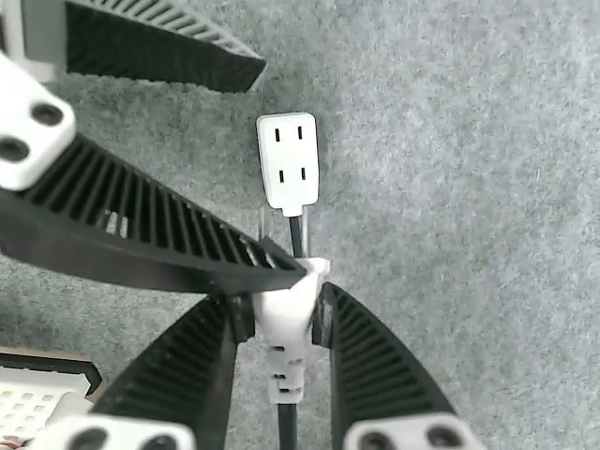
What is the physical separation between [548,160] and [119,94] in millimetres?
255

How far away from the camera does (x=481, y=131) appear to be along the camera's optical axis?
25.5 centimetres

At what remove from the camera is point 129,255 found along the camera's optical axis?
0.247ft

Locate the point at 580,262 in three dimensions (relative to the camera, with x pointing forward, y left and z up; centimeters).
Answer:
(29.3, -18.8, -2.6)

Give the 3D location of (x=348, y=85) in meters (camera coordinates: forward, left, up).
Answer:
(0.235, -0.022, 0.077)

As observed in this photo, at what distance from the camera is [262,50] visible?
223 mm

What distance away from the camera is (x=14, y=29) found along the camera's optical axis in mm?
90

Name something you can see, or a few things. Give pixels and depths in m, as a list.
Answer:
- white outlet socket (289, 172): 0.224 m
- white two-prong plug (287, 334): 0.121 m

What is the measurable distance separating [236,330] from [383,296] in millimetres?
176

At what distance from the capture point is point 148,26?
0.113m

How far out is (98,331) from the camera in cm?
25.0

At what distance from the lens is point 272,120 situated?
0.703 feet

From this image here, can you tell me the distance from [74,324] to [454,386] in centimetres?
25.3

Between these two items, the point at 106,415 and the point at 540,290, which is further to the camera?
the point at 540,290

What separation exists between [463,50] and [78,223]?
233 millimetres

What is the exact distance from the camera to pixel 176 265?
80mm

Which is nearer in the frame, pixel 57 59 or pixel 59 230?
pixel 59 230

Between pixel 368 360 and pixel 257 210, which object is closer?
pixel 368 360
